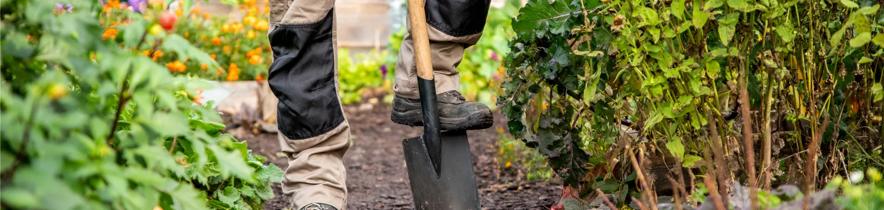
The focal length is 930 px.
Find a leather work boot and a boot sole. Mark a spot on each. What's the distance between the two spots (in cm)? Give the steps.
Leather work boot: at (446, 111), depth ≈ 241.7 cm
Boot sole: at (446, 122), depth ≈ 240.3 cm
Gap in the image plane ≈ 3.0 cm
Depth gap = 241.7 − 240.3 = 1.4 cm
Total distance = √(gap in the image plane² + depth gap²) = √(3.0² + 1.4²) = 3.3 cm
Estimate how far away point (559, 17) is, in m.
2.090
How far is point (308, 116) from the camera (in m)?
2.400
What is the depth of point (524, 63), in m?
2.184
